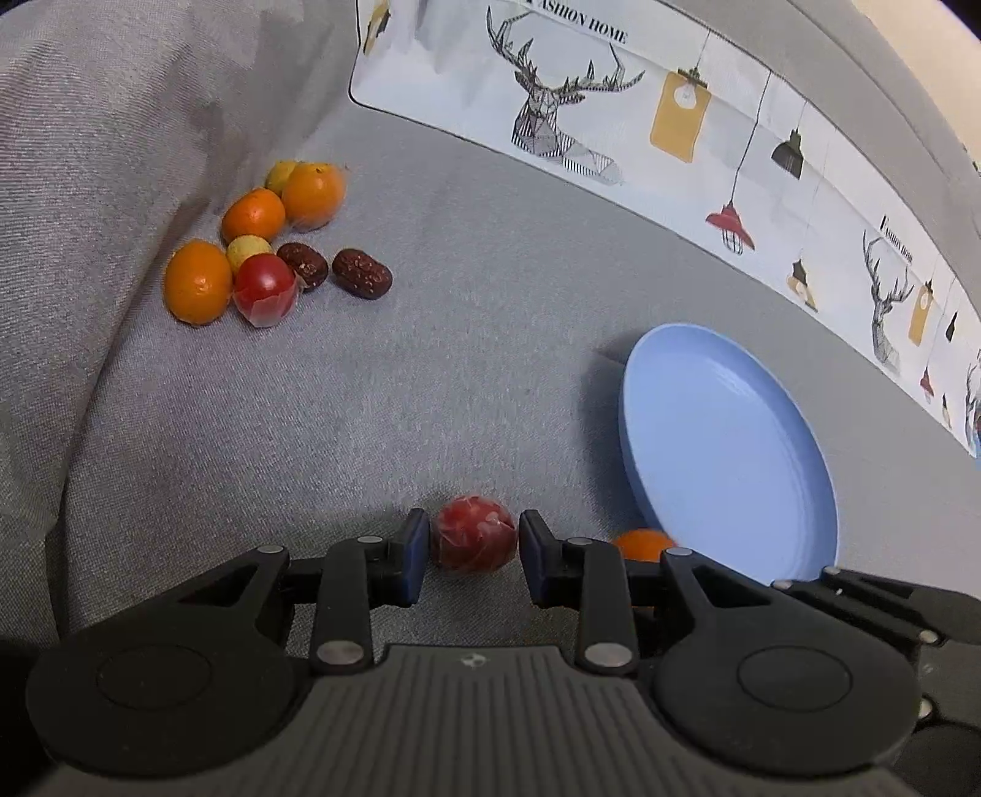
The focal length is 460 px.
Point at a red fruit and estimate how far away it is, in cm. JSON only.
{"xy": [475, 535], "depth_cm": 14.2}
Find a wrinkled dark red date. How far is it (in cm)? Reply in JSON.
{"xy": [359, 272], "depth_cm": 21.6}
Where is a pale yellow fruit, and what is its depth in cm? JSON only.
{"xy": [243, 247], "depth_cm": 19.1}
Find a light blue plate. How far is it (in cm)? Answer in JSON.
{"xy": [727, 469], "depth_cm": 25.2}
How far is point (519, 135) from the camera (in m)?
0.391
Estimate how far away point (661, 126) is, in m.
0.416
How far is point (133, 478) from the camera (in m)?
0.142
